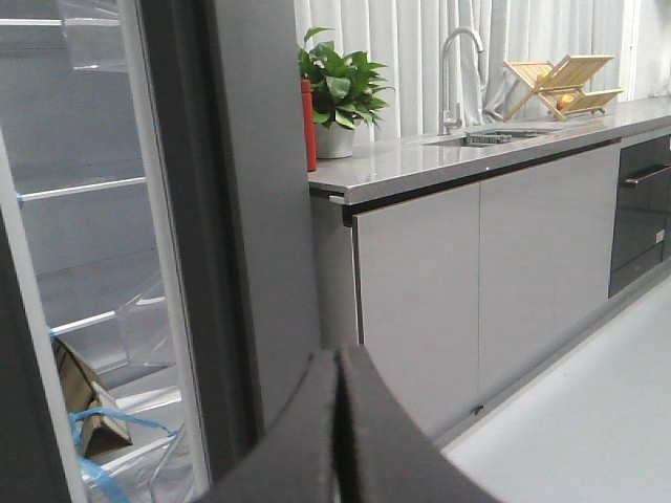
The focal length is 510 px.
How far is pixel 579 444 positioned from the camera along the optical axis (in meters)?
1.553

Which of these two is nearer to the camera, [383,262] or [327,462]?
[327,462]

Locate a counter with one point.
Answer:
(419,161)

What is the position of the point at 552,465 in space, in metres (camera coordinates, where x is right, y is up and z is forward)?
(0.624, -0.643, 1.479)

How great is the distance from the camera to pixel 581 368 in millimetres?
1907

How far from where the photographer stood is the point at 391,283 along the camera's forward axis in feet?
4.247

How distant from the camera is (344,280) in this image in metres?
1.234

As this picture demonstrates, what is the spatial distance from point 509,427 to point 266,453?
1.732 m

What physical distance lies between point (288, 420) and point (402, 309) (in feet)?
4.161

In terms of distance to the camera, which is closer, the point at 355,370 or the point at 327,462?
the point at 327,462

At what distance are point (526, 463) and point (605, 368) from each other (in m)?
0.628

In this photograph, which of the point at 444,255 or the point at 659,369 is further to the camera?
the point at 659,369

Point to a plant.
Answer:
(341, 88)

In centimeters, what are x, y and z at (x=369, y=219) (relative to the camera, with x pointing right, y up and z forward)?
(8.9, 4.7, 122.1)

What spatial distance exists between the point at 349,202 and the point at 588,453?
3.490 feet

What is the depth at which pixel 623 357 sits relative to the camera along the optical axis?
1.956m

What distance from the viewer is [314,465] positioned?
70mm

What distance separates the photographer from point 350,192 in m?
1.144

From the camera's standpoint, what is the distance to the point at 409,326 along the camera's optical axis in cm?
135.3
